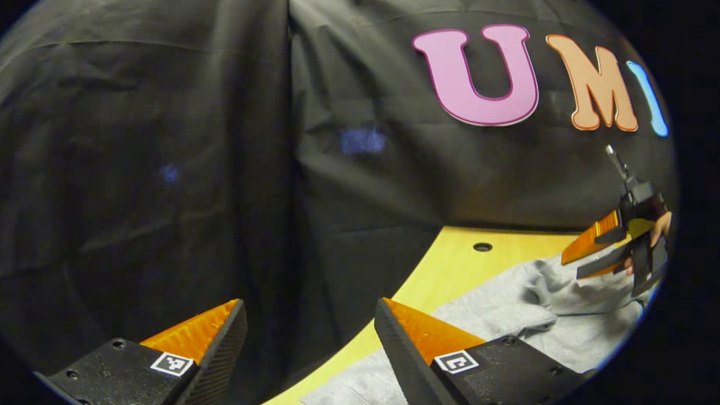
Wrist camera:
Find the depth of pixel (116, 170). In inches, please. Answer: 9.1 inches
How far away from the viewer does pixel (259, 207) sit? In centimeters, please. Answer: 56.1 centimeters
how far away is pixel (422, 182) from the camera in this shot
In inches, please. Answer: 27.7 inches
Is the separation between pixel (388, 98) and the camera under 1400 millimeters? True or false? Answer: true
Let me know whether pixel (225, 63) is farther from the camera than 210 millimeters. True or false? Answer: true
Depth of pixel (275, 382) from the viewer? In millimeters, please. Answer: 607 millimeters
